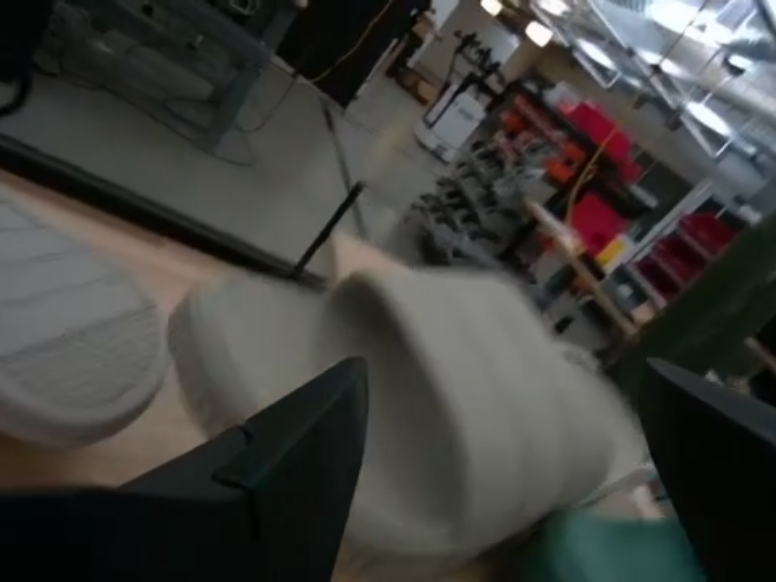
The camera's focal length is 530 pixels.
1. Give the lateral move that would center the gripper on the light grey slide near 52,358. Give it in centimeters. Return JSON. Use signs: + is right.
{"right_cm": -18.3}
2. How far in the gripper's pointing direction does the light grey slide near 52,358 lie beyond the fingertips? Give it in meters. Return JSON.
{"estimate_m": 0.102}
